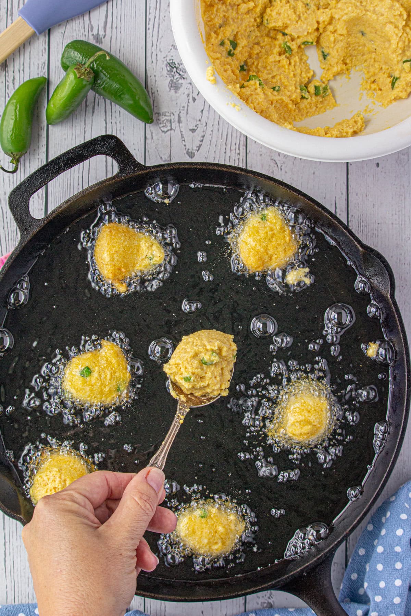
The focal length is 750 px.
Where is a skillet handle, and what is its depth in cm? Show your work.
Location: (61, 167)
Edge pixels: (10, 210), (122, 142)
Size in pixels = sqrt((122 - 10)^2 + (210 - 142)^2) = 131 px
Physical size: about 9.3 cm
Depth = focal length * physical size / size in pixels = 750 * 9.3 / 131 = 53.2 cm
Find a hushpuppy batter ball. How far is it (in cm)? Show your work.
Location: (203, 363)
Edge pixels: (171, 392), (232, 336)
Size in pixels = sqrt((232 - 171)^2 + (392 - 336)^2) = 83 px
Physical size: about 5.7 cm
Depth = focal length * physical size / size in pixels = 750 * 5.7 / 83 = 51.5 cm
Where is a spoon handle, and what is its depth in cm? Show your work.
Location: (169, 437)
Edge pixels: (156, 467), (185, 404)
Size in pixels = sqrt((185 - 156)^2 + (467 - 404)^2) = 69 px
Physical size: about 4.9 cm
Depth = focal length * physical size / size in pixels = 750 * 4.9 / 69 = 53.3 cm
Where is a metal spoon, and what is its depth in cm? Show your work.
Location: (179, 419)
Edge pixels: (151, 465), (233, 367)
Size in pixels = sqrt((233 - 151)^2 + (465 - 367)^2) = 128 px
Physical size: about 9.1 cm
Depth = focal length * physical size / size in pixels = 750 * 9.1 / 128 = 53.3 cm
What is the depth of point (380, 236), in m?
0.577
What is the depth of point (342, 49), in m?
0.531
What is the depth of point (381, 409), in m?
0.555
